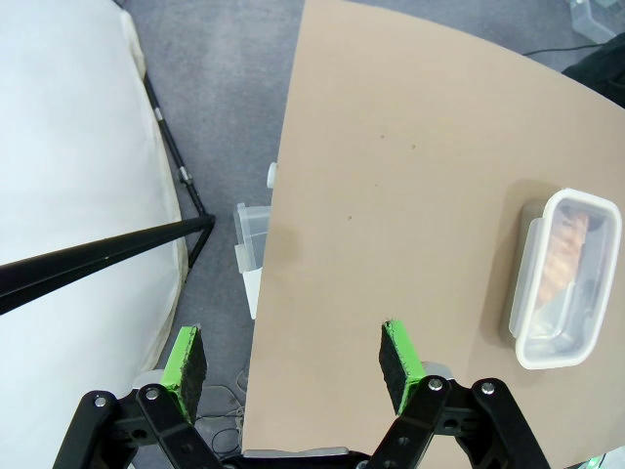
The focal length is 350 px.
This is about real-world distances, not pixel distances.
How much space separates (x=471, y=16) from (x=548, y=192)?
123.6 centimetres

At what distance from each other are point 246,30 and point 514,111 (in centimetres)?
112.0

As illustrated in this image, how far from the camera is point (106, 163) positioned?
0.77 metres

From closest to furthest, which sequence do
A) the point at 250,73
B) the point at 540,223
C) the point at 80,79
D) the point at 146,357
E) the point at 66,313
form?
1. the point at 540,223
2. the point at 66,313
3. the point at 80,79
4. the point at 146,357
5. the point at 250,73

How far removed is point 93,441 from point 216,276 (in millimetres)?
1220

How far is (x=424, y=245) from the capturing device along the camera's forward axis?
0.35 meters

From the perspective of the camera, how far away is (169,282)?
1086mm

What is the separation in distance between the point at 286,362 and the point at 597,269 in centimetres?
40.9

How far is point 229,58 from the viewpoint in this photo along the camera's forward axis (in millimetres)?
1148

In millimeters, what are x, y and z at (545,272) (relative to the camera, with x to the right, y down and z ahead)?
(277, 38, 358)

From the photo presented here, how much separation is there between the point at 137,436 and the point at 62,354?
617 mm

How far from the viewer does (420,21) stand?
0.32 m

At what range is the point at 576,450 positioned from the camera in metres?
0.41

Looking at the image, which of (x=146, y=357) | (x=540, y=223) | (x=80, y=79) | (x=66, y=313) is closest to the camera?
(x=540, y=223)

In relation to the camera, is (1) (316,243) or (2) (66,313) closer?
(1) (316,243)

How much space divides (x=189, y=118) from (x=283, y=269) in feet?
3.40

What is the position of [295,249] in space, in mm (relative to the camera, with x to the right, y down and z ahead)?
(-16, 9, 340)

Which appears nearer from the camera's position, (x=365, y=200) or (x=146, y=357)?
(x=365, y=200)

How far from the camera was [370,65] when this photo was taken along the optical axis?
1.050 ft

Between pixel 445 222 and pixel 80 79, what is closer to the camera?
pixel 445 222

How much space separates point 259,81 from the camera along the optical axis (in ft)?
3.82

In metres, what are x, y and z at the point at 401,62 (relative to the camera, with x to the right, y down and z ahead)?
(0.091, -0.180, 0.321)

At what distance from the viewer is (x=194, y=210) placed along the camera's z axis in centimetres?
121.5
